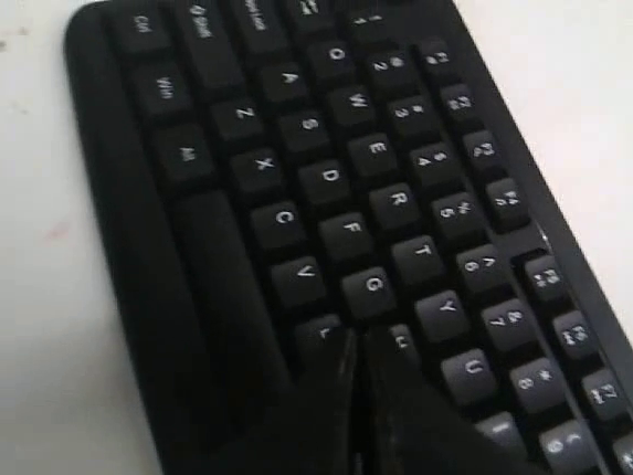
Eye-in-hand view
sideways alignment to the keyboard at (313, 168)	Left 0.013 metres
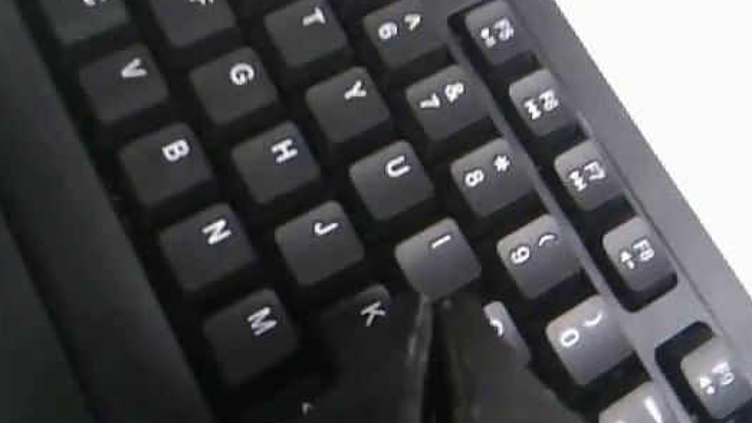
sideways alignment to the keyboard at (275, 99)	Left 0.032 metres
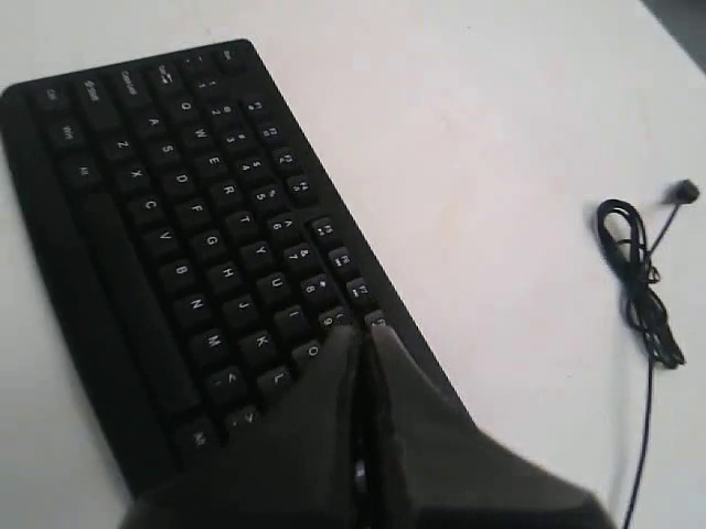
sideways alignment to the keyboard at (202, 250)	Left 0.072 metres
